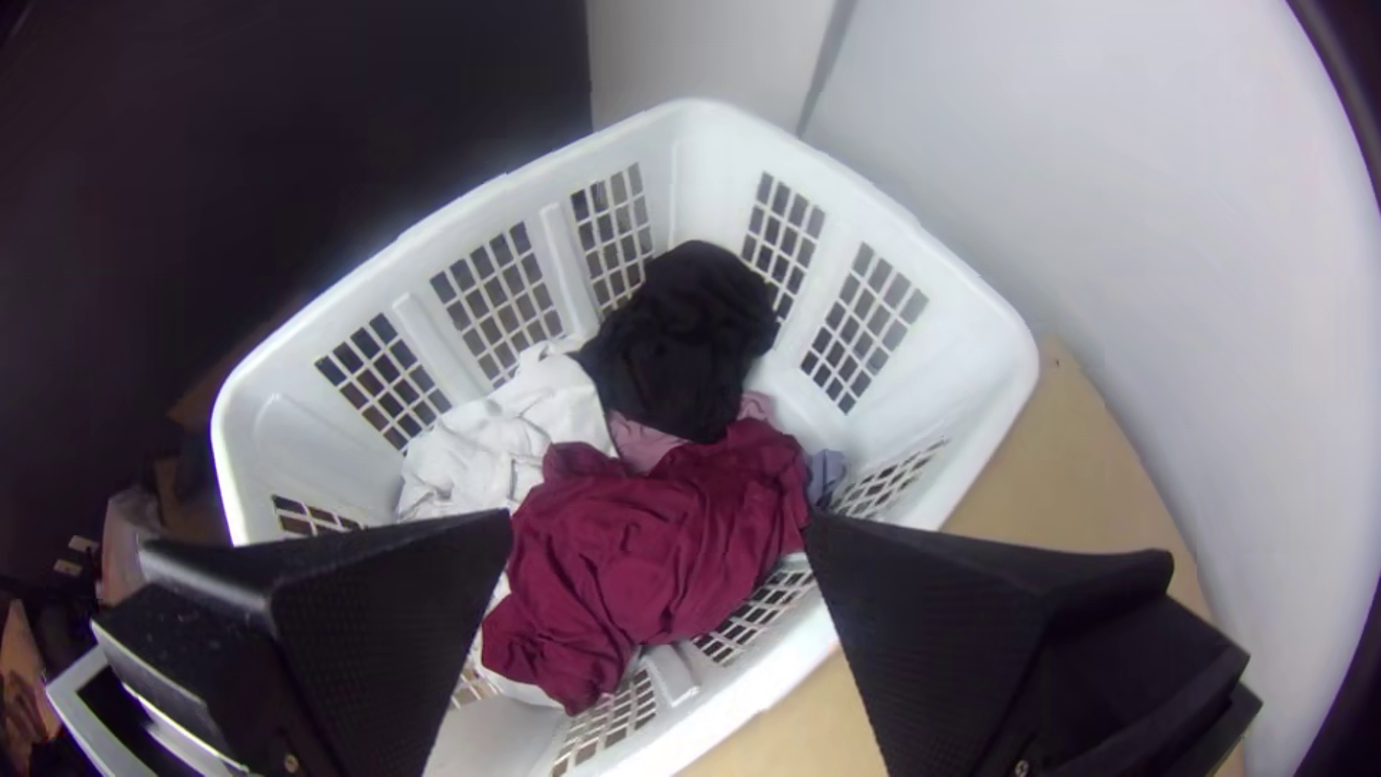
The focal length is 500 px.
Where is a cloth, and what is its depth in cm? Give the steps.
Location: (678, 344)
Opposite edges: (630, 419), (749, 269)
Size in the image = √((749 − 630)² + (419 − 269)²) = 191 px
True size ≈ 20.5 cm
Depth = focal length × true size ÷ size in the image = 500 × 20.5 ÷ 191 = 53.7 cm
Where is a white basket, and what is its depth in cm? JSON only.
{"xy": [894, 373], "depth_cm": 42.8}
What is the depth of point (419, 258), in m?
0.366
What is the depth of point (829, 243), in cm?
42.4
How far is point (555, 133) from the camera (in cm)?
98.7
